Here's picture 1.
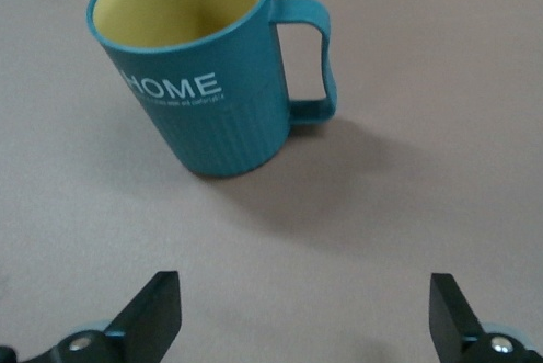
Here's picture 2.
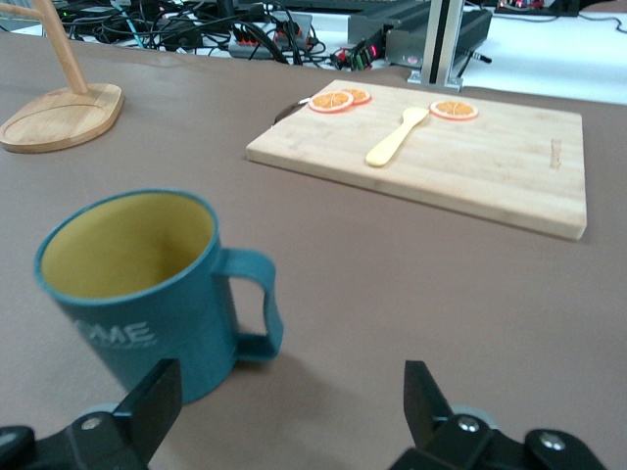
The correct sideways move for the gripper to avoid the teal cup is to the right.
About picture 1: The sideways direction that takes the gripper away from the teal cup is right.
